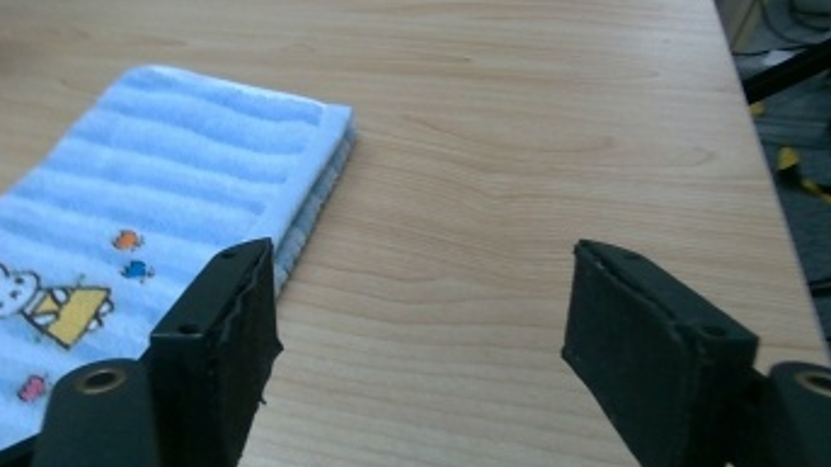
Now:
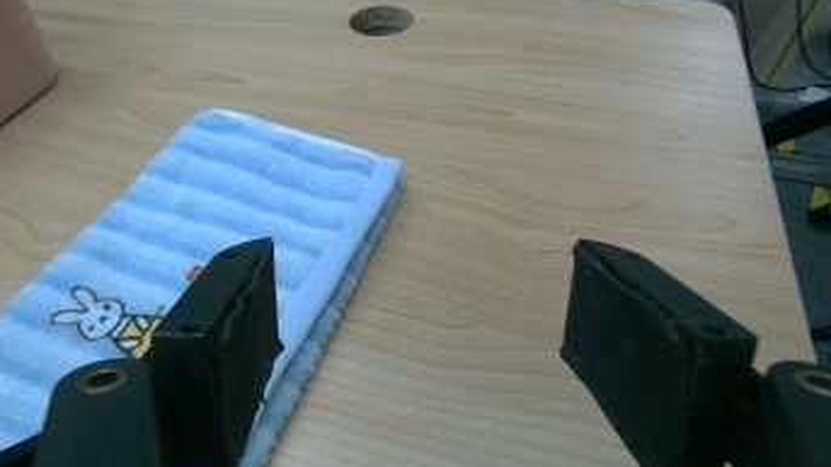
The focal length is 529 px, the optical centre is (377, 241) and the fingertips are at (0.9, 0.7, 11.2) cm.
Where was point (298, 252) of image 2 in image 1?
[237, 209]
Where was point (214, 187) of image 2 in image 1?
[145, 147]
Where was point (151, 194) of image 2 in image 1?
[74, 159]
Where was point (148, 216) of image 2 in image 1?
[71, 182]
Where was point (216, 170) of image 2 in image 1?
[147, 130]
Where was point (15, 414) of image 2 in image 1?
out of view
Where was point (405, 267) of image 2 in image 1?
[359, 221]
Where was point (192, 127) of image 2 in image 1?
[121, 85]
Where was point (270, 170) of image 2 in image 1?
[207, 126]
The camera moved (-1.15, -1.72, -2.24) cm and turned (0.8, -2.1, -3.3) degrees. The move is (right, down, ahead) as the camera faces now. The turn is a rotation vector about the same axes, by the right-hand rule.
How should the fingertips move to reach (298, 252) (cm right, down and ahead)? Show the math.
In image 1: (237, 209)
Lens distortion: small
With the camera's turn undone = (237, 209) rotated by (-0.8, 2.1, 3.3) degrees = (259, 209)
Parallax in y = 209 - 252 = -43 px
Pixels from centre = 209 - 241 = -32 px
Depth = (focal length × move down - pixels from centre × move ahead) / parallax = (529 × (-1.72) - (-32) × (-2.24)) / (-43) = (-909.88 - 71.68) / (-43) = -981.56 / (-43) = 22.8 cm
Right of the camera = (x - centre x) × depth / focal length = (298 - 377) × 22.8 / 529 = -3.4 cm
Down from the camera = (y - centre y) × depth / focal length = (252 - 241) × 22.8 / 529 = 0.5 cm
Offset = (right, down, depth) - fingertips = (-3.4, 0.5, 22.8) - (0.9, 0.7, 11.2) = (-4.3, -0.2, 11.6) cm
Between the fingers? no
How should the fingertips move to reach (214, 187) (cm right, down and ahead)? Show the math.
In image 1: (145, 147)
Lens distortion: small
With the camera's turn undone = (145, 147) rotated by (-0.8, 2.1, 3.3) degrees = (174, 144)
Parallax in y = 144 - 187 = -43 px
Pixels from centre = 144 - 241 = -97 px
Depth = (focal length × move down - pixels from centre × move ahead) / parallax = (529 × (-1.72) - (-97) × (-2.24)) / (-43) = (-909.88 - 217.28) / (-43) = -1127.16 / (-43) = 26.2 cm
Right of the camera = (x - centre x) × depth / focal length = (214 - 377) × 26.2 / 529 = -8.1 cm
Down from the camera = (y - centre y) × depth / focal length = (187 - 241) × 26.2 / 529 = -2.7 cm
Offset = (right, down, depth) - fingertips = (-8.1, -2.7, 26.2) - (0.9, 0.7, 11.2) = (-9.0, -3.4, 15.0) cm
Between the fingers? no
